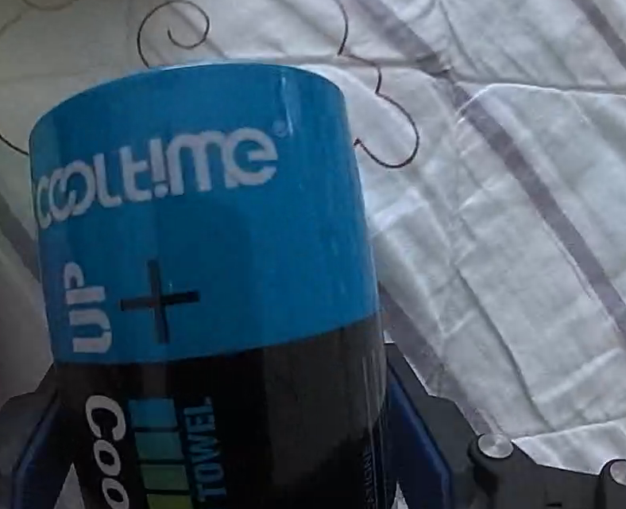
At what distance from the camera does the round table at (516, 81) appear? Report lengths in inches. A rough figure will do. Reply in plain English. Roughly 5 inches.
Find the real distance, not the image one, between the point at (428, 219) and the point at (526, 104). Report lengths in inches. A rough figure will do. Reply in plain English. About 2 inches.
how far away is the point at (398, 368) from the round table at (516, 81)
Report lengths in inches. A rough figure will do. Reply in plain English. About 4 inches, straight-line.
